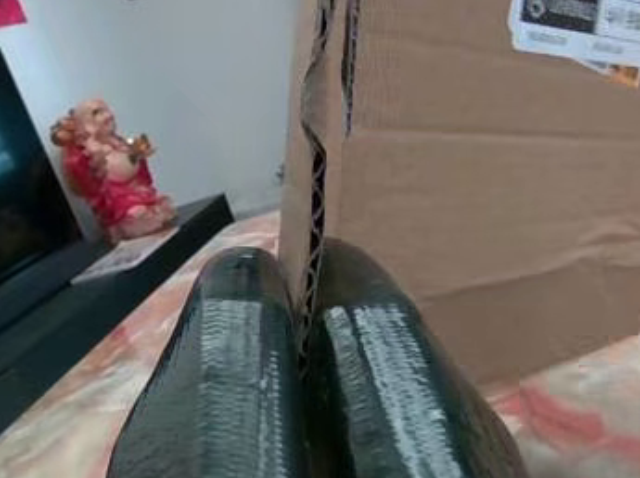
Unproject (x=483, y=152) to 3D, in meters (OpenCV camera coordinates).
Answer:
(0.039, -0.021, 0.191)

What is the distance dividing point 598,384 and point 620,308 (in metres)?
0.162

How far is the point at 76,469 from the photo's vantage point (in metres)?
0.510

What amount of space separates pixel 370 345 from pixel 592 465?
0.314m

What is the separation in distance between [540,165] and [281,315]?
15.3 centimetres

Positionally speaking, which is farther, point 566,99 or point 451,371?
point 566,99

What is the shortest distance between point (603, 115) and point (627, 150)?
2.0cm

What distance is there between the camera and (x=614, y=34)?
0.225 meters

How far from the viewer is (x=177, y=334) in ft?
0.243

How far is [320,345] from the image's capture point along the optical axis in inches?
2.92

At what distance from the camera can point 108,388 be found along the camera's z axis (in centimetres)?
63.1

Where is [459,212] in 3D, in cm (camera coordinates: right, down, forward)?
(3.3, -0.7, 18.9)

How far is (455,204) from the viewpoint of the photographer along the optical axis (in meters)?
0.187

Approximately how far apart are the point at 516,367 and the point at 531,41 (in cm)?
9.1

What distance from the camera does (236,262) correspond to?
0.081 meters

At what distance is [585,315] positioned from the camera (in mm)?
243

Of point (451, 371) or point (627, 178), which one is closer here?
point (451, 371)

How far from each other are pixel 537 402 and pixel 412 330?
1.175 ft

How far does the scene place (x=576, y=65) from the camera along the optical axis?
0.213 metres

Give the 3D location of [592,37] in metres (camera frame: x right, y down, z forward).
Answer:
(0.074, -0.056, 0.216)
